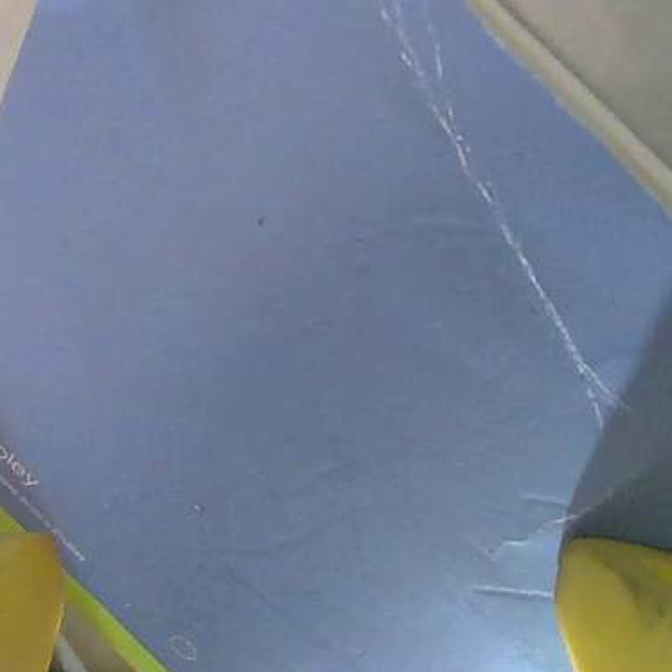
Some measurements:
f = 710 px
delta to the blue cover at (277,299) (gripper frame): 0.2 inches left; 1.3 inches up; 0.6 inches forward
